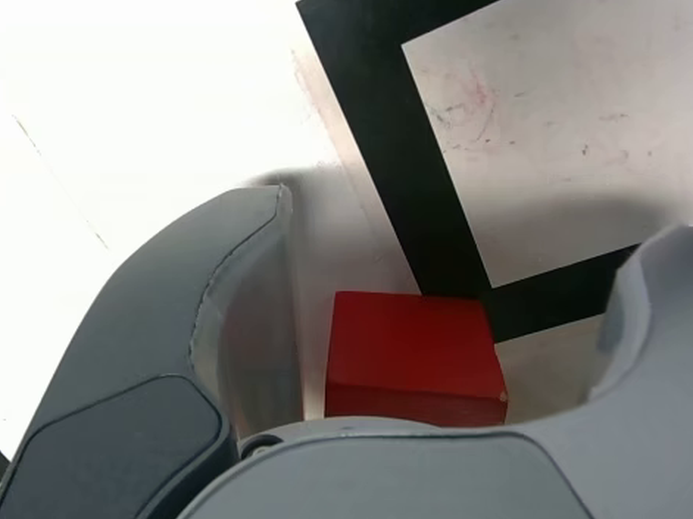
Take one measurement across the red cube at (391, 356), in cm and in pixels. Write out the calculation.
Real span ≈ 4.0 cm
Endpoints: (328, 351), (499, 366)
Apparent span = √((499 − 328)² + (366 − 351)²) = 172 px
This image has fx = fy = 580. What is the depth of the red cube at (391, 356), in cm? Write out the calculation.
Depth = focal length × real span ÷ apparent span = 580 × 4.0 ÷ 172 = 13.5 cm
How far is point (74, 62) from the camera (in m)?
0.142
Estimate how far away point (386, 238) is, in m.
0.153
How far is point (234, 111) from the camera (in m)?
0.142
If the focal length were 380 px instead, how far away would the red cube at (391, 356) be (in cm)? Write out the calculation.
Depth = focal length × real span ÷ apparent span = 380 × 4.0 ÷ 172 = 8.8 cm
